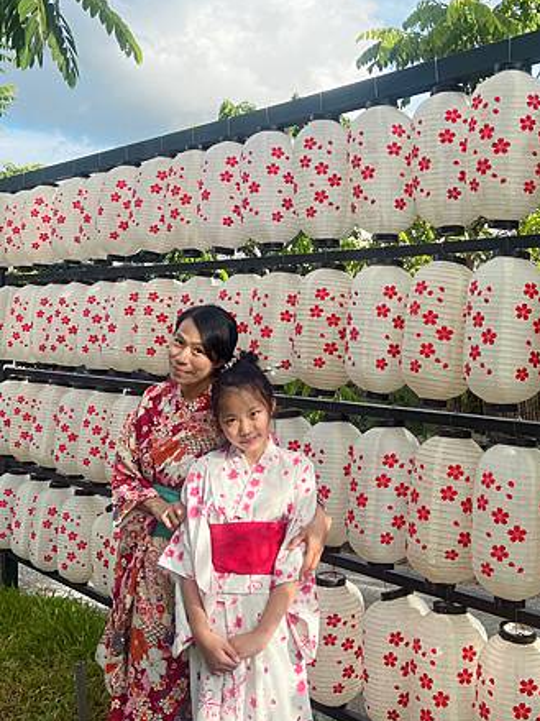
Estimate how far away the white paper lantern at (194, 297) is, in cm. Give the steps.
Edges: (220, 279), (174, 326)
True span: about 31.0 cm
Apparent span = sqrt((220 - 174)^2 + (326 - 279)^2) = 66 px
Focal length: about 920 px
Depth = focal length * true span / apparent span = 920 * 31.0 / 66 = 432.1 cm
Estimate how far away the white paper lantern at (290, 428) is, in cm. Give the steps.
Edges: (294, 409), (294, 451)
True span: about 17.2 cm
Apparent span = 451 - 409 = 42 px
Depth = focal length * true span / apparent span = 920 * 17.2 / 42 = 376.8 cm
